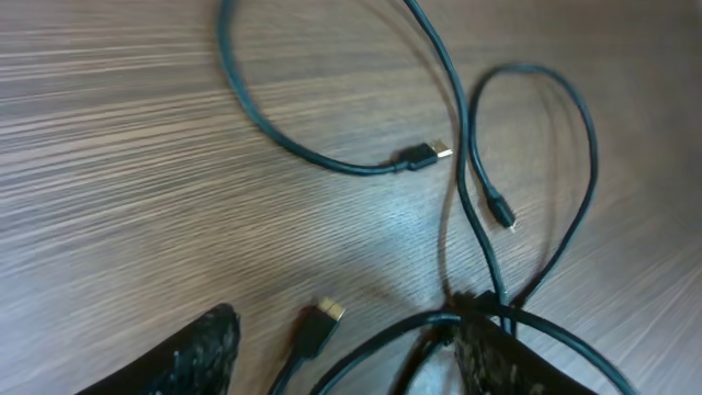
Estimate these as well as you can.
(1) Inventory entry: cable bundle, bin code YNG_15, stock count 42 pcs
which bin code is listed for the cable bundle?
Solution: The bin code is YNG_15.
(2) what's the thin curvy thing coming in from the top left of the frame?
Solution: a dark cable with a plug
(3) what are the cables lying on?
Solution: a wood-grain surface
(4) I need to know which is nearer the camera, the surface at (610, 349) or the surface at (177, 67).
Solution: I'd say the surface at (177, 67).
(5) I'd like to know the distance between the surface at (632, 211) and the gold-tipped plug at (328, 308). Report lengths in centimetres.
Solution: It comes to 34.2 centimeters.
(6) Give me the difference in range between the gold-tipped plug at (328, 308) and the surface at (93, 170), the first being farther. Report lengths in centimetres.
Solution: Looks like 3.8 centimeters.
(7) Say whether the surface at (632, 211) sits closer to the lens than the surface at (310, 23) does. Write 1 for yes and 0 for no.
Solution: 0
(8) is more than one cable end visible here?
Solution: Yes, several cable ends are visible.
